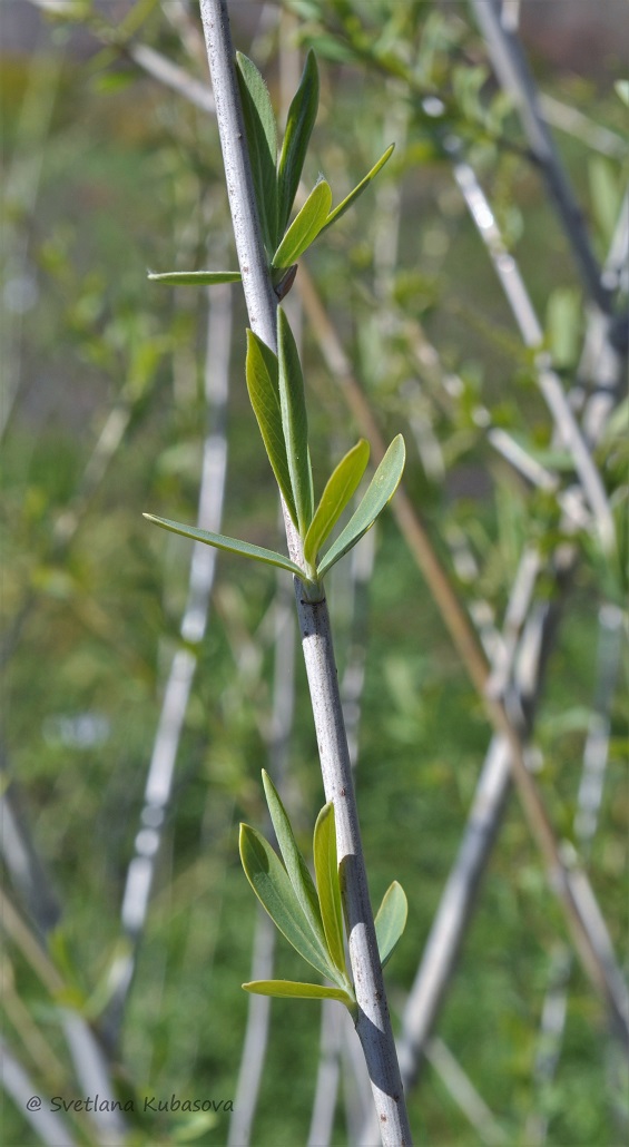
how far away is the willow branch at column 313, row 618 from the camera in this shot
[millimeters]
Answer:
239 millimeters
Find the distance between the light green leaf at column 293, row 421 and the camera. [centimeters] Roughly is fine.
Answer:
24 centimeters
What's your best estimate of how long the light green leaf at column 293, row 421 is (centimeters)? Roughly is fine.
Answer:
4 centimeters
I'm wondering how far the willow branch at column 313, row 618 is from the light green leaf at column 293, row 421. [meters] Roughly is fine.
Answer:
0.03 meters
